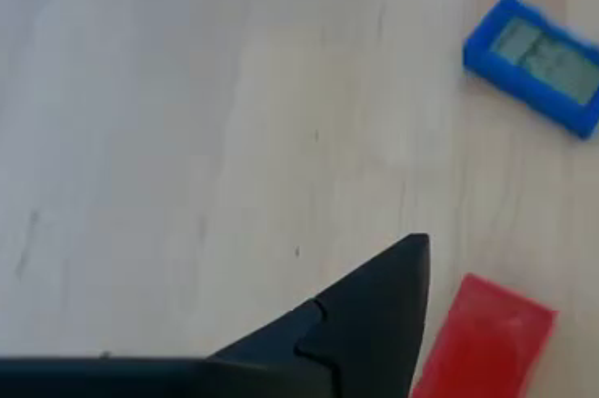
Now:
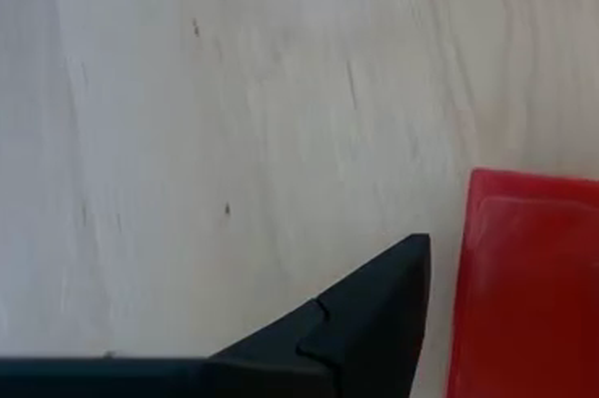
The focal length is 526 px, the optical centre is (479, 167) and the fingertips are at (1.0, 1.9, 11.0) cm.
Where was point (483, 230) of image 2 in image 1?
[462, 312]
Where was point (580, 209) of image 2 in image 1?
[521, 315]
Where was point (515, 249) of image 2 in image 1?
[476, 325]
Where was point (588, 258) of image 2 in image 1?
[517, 347]
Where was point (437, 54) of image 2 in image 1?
[458, 199]
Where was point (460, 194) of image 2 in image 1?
[452, 287]
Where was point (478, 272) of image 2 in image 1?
[450, 342]
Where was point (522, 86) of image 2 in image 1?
[503, 233]
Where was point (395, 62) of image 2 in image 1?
[432, 196]
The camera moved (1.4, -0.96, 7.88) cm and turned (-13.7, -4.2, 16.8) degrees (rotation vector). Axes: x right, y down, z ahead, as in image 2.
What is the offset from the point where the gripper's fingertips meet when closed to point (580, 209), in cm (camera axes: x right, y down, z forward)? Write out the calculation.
Match in image 1: (521, 315)
Lens distortion: small
Corrected for the turn = (521, 315) rotated by (13.7, 4.2, -16.8) degrees = (580, 165)
Disparity in y = 165 − 209 = -44 px
Pixels from centre = 165 − 167 = -2 px
Depth = (focal length × move down − pixels from centre × move ahead) ÷ disparity = (526 × (-0.96) − (-2) × 7.88) ÷ (-44) = (-504.96 − (-15.76)) ÷ (-44) = -489.2 ÷ (-44) = 11.1 cm
Right of the camera = (x − centre x) × depth ÷ focal length = (580 − 479) × 11.1 ÷ 526 = 2.1 cm
Down from the camera = (y − centre y) × depth ÷ focal length = (209 − 167) × 11.1 ÷ 526 = 0.9 cm
From the fingertips = (right, down, depth) − fingertips = (2.1, 0.9, 11.1) − (1.0, 1.9, 11.0) = (1.1, -1.0, 0.1) cm
Between the fingers? yes
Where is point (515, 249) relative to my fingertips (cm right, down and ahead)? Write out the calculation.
Match in image 1: (476, 325)
Lens distortion: small
Corrected for the turn = (476, 325) rotated by (13.7, 4.2, -16.8) degrees = (540, 186)
Disparity in y = 186 − 249 = -63 px
Pixels from centre = 186 − 167 = 19 px
Depth = (focal length × move down − pixels from centre × move ahead) ÷ disparity = (526 × (-0.96) − 19 × 7.88) ÷ (-63) = (-504.96 − 149.72) ÷ (-63) = -654.68 ÷ (-63) = 10.4 cm
Right of the camera = (x − centre x) × depth ÷ focal length = (515 − 479) × 10.4 ÷ 526 = 0.7 cm
Down from the camera = (y − centre y) × depth ÷ focal length = (249 − 167) × 10.4 ÷ 526 = 1.6 cm
From the fingertips = (right, down, depth) − fingertips = (0.7, 1.6, 10.4) − (1.0, 1.9, 11.0) = (-0.3, -0.3, -0.6) cm
Between the fingers? yes
